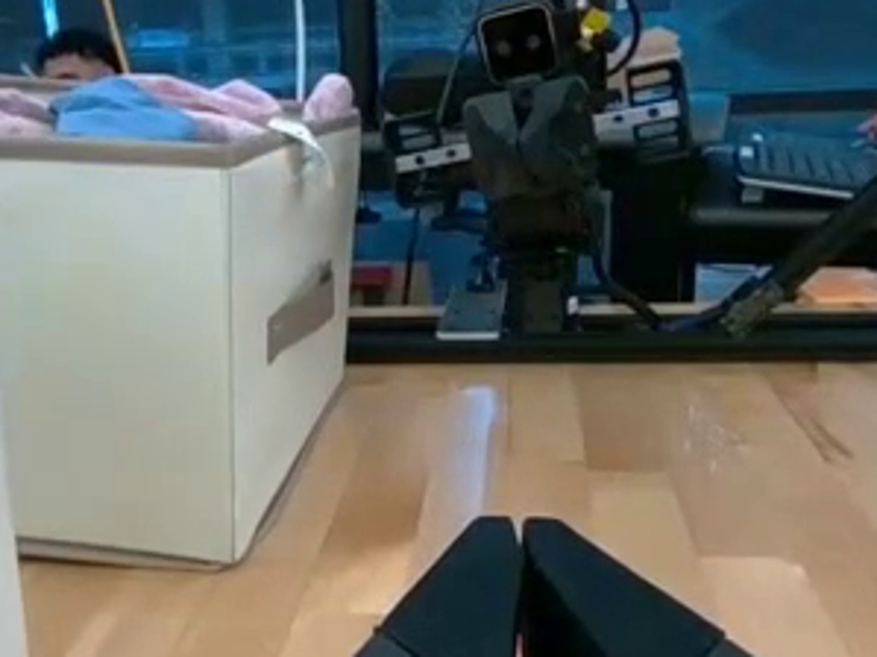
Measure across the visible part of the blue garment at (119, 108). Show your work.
Physical size: about 6.5 cm
Edge pixels: (54, 108), (177, 108)
Size in the image = 177 - 54 = 123 px
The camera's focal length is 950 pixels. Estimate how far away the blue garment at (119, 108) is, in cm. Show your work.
Depth = focal length * physical size / size in the image = 950 * 6.5 / 123 = 50.2 cm
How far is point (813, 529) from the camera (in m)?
0.501
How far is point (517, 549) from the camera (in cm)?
9.4
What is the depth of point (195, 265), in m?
0.424
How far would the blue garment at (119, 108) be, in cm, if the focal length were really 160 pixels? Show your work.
Depth = focal length * physical size / size in the image = 160 * 6.5 / 123 = 8.5 cm
